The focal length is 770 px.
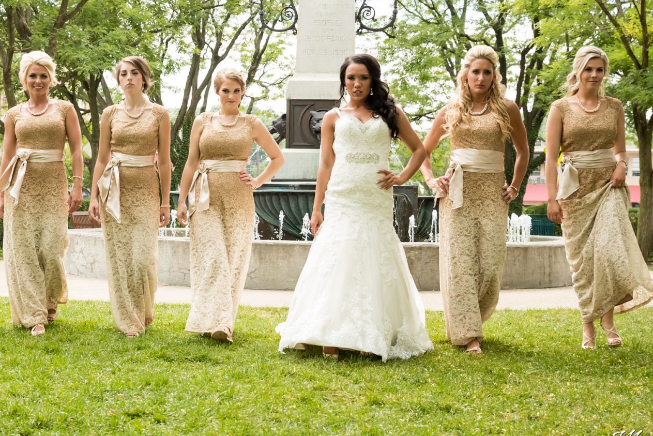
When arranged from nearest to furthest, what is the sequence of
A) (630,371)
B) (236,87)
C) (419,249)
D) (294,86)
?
(630,371)
(236,87)
(419,249)
(294,86)

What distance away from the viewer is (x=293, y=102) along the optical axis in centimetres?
1414

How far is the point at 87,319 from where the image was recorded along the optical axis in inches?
311

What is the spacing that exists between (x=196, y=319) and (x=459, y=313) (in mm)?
2295

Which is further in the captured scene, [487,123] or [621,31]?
[621,31]

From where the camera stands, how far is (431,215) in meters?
14.4

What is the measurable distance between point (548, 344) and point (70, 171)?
41917 millimetres

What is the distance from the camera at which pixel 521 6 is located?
1736cm

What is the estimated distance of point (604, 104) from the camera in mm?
6856

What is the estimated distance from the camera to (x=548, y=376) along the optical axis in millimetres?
5606

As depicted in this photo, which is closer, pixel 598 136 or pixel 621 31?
pixel 598 136

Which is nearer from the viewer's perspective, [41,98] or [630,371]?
[630,371]

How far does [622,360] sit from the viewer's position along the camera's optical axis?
20.5 feet

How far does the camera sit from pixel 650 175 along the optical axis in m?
19.5

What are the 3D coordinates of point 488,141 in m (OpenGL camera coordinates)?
(1.40, 0.66, -6.71)

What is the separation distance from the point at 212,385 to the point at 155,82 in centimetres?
1773

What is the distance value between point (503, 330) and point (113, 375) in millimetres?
3975

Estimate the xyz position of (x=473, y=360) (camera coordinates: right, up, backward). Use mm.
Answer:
(1158, -1118, -6141)

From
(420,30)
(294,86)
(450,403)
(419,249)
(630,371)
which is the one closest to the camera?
(450,403)

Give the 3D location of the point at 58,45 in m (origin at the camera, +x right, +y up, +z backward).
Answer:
(-6.63, 4.28, -18.88)

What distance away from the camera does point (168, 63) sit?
25544 millimetres

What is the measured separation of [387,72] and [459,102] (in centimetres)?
1960

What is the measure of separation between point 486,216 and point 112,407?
353 centimetres
